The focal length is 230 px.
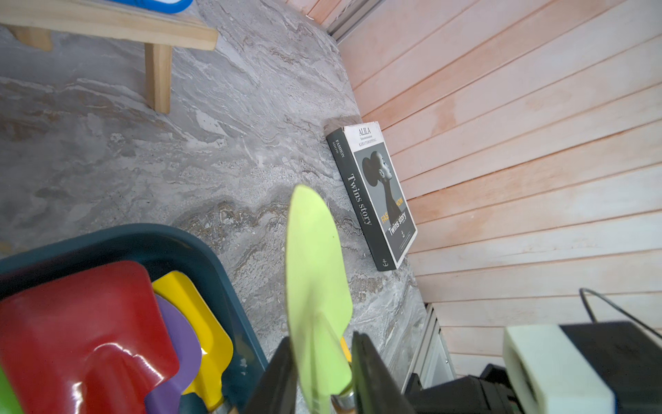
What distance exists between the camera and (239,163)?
0.910ft

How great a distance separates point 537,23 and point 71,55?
66.7 cm

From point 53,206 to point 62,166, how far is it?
0.091 ft

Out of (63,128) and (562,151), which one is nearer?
(63,128)

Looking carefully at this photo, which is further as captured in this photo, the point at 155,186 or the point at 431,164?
the point at 431,164

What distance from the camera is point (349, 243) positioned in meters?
0.416

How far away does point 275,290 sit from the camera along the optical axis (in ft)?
0.911

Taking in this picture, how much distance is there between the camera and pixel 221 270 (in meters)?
0.167

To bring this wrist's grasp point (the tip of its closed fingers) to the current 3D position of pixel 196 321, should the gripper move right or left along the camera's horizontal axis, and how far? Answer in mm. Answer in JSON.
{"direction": "left", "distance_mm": 101}

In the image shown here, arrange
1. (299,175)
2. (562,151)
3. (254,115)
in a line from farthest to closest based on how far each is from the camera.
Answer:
1. (562,151)
2. (299,175)
3. (254,115)

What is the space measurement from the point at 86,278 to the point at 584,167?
0.711 m

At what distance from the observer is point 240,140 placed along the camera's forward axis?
0.286 m

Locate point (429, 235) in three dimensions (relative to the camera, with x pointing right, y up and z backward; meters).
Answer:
(0.277, -0.060, -0.617)

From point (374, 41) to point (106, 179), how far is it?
0.603 metres

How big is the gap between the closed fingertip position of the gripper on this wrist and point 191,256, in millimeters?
118

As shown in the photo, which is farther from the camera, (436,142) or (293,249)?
(436,142)

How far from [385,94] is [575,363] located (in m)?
0.595

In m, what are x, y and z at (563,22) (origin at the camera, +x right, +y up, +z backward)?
(0.419, 0.311, -0.407)

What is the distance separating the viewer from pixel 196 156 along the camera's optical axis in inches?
9.43

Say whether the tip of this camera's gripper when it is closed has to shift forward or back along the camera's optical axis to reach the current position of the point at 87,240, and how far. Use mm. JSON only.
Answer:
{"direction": "forward", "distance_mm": 26}

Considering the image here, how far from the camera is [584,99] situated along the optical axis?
418mm

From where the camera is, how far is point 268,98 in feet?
1.118

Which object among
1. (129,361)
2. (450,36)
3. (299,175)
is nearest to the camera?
(129,361)

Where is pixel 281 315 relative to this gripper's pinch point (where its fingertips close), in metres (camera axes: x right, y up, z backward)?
(-0.051, -0.065, -0.181)

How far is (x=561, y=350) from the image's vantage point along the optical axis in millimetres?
97

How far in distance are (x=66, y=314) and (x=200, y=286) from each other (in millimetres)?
69

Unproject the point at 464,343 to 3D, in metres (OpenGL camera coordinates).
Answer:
(0.386, -0.341, -0.642)
